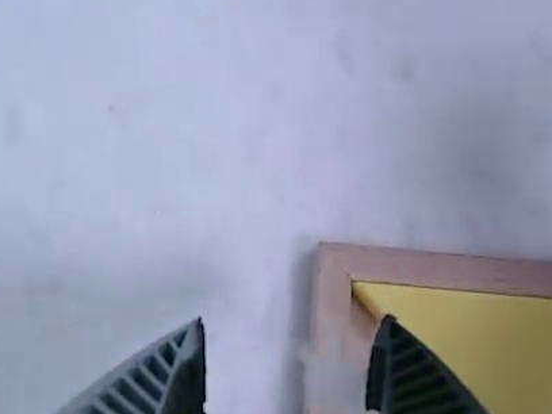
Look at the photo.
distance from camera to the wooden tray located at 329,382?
The wooden tray located at 329,382 is at a depth of 15.7 cm.
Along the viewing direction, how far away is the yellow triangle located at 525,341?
The z-distance from the camera to the yellow triangle located at 525,341 is 16.0 cm.
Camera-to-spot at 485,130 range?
The camera sees the spot at 485,130 at a depth of 17.6 cm.
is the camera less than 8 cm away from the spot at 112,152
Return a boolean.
False
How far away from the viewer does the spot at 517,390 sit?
The spot at 517,390 lies at roughly 15.8 cm from the camera.
